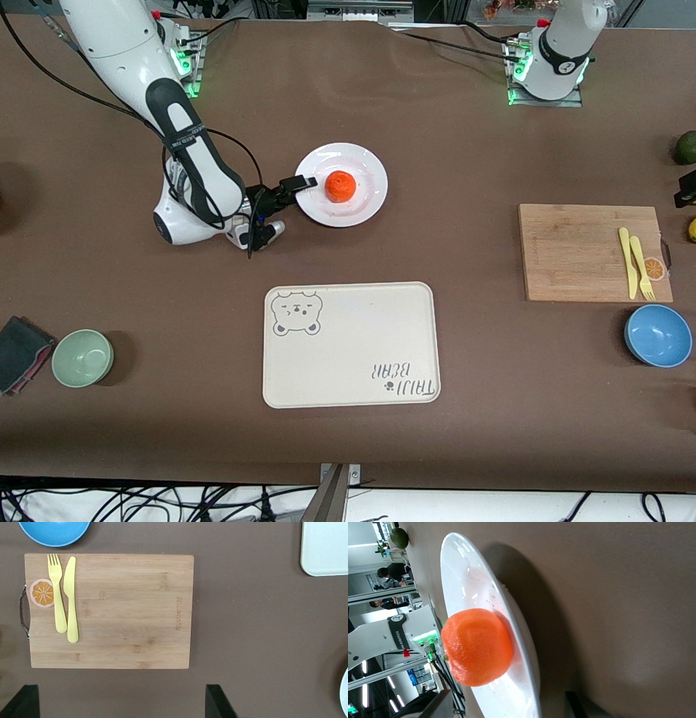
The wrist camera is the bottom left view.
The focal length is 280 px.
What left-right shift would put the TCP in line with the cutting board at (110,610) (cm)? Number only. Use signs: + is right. -5.1
